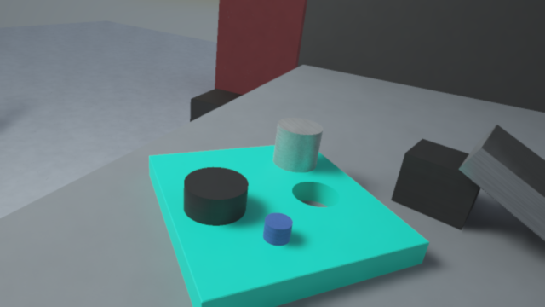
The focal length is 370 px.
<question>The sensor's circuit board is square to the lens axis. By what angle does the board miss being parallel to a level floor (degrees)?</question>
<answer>65°</answer>
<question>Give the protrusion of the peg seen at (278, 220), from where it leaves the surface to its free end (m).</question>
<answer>0.012 meters</answer>
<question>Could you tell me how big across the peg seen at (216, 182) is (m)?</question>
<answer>0.042 meters</answer>
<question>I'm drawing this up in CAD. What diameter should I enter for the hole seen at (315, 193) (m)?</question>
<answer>0.037 meters</answer>
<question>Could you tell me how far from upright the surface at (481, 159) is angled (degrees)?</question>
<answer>0°</answer>
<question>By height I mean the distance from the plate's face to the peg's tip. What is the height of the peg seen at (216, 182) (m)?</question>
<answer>0.020 meters</answer>
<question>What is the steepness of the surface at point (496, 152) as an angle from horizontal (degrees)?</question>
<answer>23°</answer>
